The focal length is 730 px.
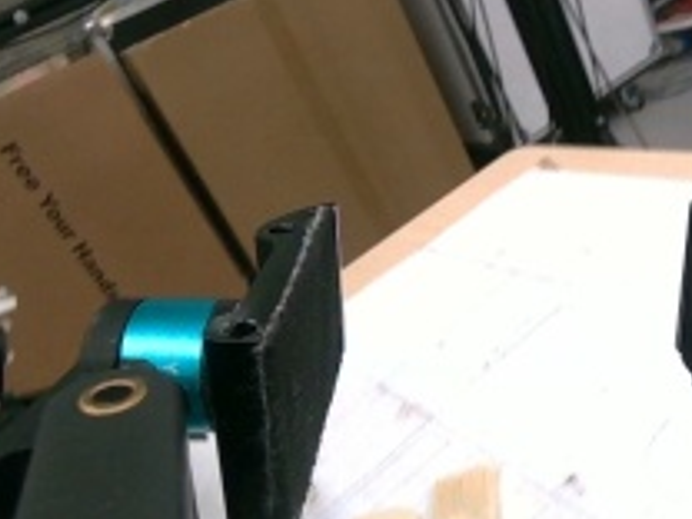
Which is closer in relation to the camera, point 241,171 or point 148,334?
point 148,334

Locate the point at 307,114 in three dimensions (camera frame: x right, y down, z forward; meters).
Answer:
(-0.101, -0.408, 2.051)

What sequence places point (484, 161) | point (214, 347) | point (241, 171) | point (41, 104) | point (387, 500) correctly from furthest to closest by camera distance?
point (484, 161), point (241, 171), point (41, 104), point (387, 500), point (214, 347)

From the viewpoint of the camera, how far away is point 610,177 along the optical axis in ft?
1.829

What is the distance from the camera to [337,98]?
2.073 m

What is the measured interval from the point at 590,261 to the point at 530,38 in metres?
1.072

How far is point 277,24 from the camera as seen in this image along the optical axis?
1975 millimetres

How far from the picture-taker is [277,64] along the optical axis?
6.543 feet

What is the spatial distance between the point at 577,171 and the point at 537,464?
0.369 meters

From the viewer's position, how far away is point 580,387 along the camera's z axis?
36.9 cm

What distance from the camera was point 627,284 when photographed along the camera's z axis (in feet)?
1.391

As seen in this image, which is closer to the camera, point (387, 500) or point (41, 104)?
point (387, 500)

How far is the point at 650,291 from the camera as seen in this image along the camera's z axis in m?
0.407

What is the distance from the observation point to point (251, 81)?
6.495 feet

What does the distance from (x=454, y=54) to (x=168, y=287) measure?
109.5 centimetres

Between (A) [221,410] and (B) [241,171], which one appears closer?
(A) [221,410]

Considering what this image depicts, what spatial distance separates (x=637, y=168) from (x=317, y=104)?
1547 mm

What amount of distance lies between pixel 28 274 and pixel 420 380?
1.646m

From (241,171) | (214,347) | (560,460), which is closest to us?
(214,347)

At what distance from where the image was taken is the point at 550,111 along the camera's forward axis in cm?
149.1

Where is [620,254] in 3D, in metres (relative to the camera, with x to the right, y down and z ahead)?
(0.180, -0.003, 0.455)

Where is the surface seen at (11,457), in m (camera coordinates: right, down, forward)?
(-0.140, 0.083, 0.329)

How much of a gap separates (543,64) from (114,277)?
121.0 centimetres
